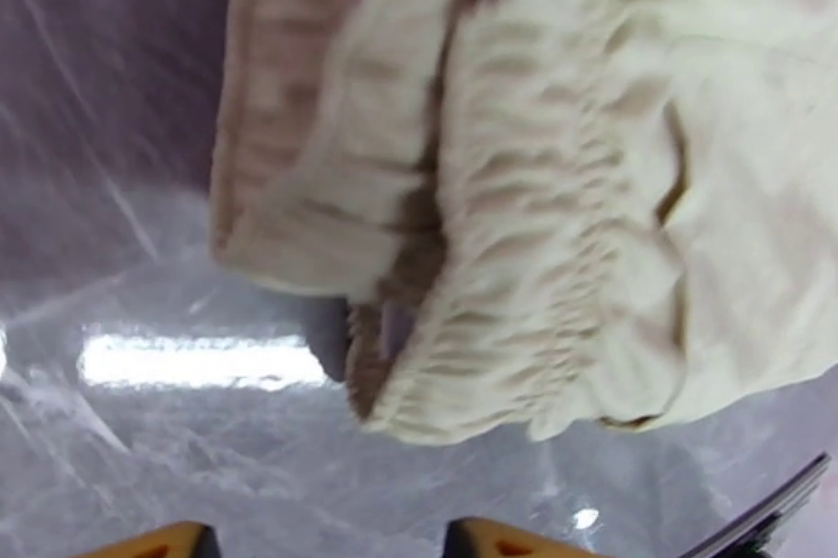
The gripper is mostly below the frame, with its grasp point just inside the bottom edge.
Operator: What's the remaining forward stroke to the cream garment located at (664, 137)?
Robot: 62 millimeters forward.
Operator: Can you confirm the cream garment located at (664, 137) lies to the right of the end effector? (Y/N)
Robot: Y
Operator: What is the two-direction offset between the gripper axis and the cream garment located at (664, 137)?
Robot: 75 millimeters right, 51 millimeters up.
